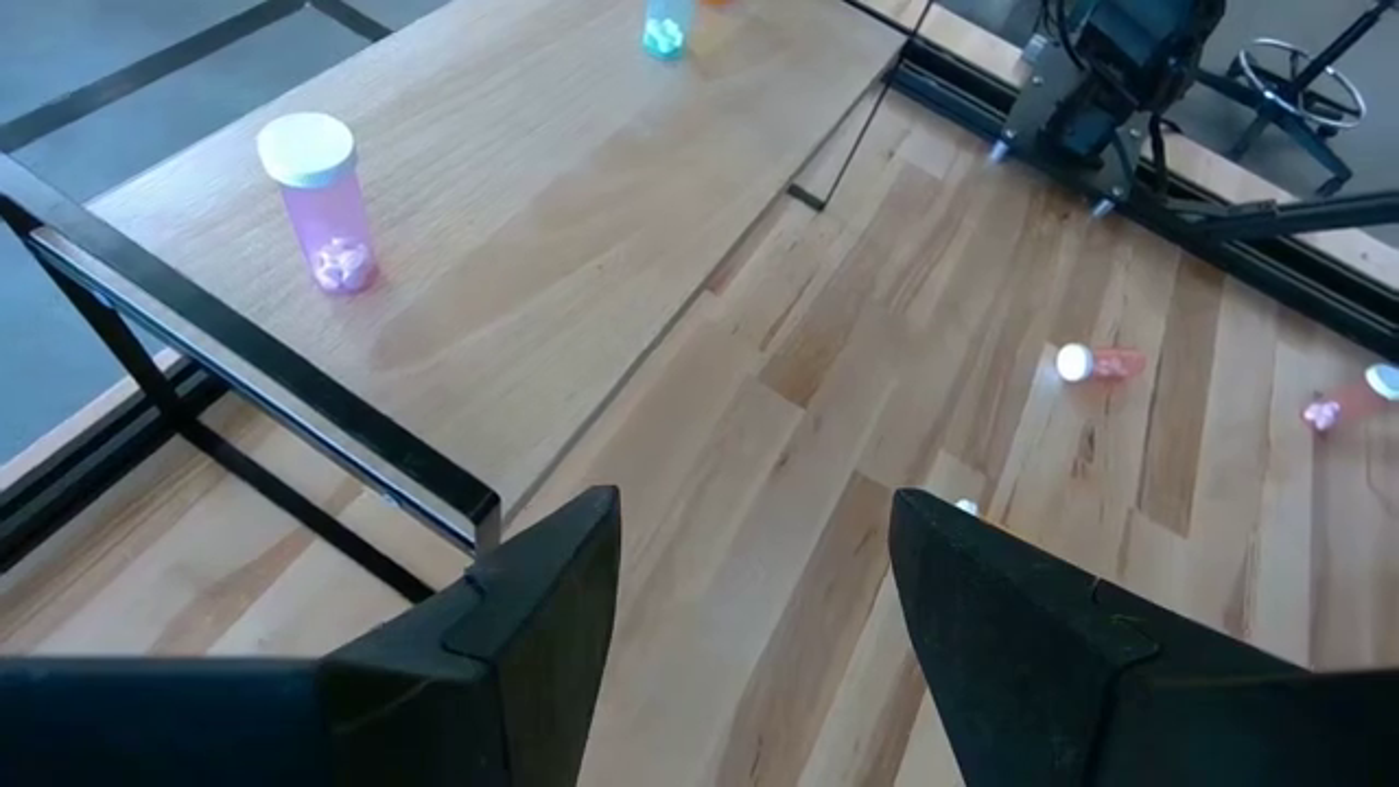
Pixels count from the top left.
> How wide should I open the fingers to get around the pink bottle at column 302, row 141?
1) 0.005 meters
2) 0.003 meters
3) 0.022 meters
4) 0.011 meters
3
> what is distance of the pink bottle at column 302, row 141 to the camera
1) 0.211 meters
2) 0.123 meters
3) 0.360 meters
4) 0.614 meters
1
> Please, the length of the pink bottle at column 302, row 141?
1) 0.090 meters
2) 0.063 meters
2
